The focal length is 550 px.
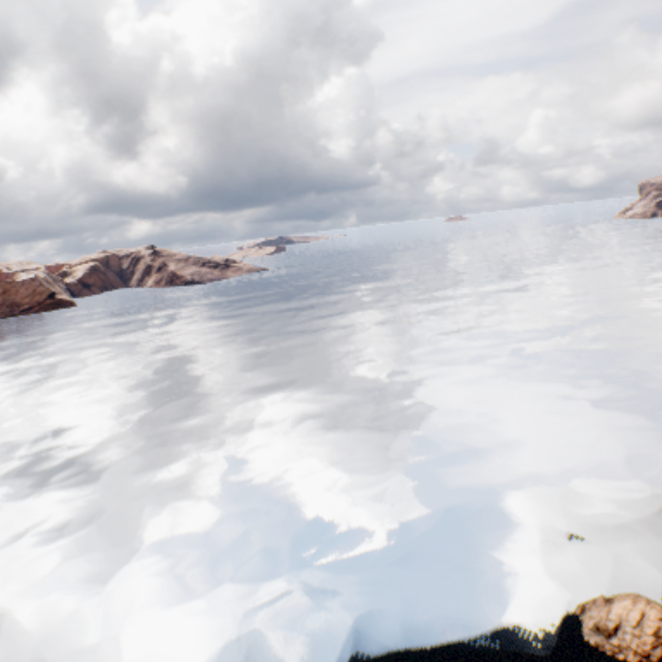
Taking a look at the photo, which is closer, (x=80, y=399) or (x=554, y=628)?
(x=554, y=628)

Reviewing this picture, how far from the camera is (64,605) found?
768 inches

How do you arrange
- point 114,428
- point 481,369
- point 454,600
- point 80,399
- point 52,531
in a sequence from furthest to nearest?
1. point 80,399
2. point 481,369
3. point 114,428
4. point 52,531
5. point 454,600

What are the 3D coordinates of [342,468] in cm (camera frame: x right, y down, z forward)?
(46, 661, 2772)

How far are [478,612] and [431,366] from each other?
26.2 meters

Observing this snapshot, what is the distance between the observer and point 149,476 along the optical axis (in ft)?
95.0

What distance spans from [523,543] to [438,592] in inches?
157

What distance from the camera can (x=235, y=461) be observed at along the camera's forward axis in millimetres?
29706

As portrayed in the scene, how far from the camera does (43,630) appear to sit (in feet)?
60.4

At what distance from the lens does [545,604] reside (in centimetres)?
1762

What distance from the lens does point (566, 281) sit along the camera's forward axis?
74.1 meters

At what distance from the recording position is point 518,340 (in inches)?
1876

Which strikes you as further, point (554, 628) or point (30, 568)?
point (30, 568)

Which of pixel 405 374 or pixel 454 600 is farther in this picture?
pixel 405 374

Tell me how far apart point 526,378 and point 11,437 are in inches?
1378

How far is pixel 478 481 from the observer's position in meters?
25.1

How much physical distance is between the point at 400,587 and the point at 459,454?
10.1m

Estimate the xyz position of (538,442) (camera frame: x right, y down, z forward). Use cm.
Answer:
(1009, 536, 2831)

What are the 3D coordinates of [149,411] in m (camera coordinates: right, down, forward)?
(-13.13, 5.69, 39.55)

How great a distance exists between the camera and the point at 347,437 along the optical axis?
3136 centimetres

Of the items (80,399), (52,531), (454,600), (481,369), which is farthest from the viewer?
(80,399)

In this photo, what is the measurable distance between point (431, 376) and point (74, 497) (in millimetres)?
24209

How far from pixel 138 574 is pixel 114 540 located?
3.09 meters
